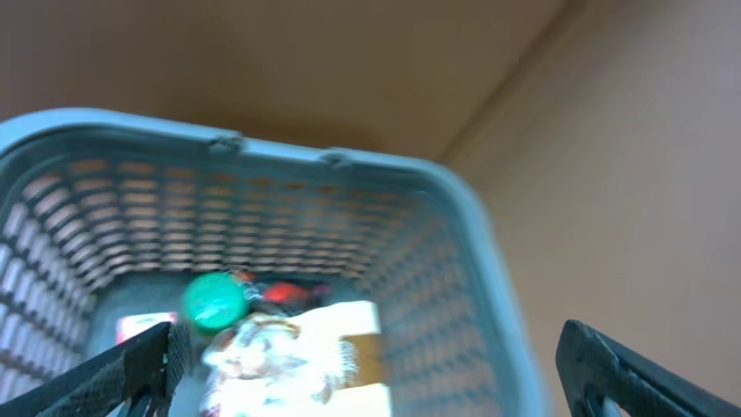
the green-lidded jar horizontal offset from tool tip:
0.174 meters left.
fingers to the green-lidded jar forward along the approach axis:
0.258 meters.
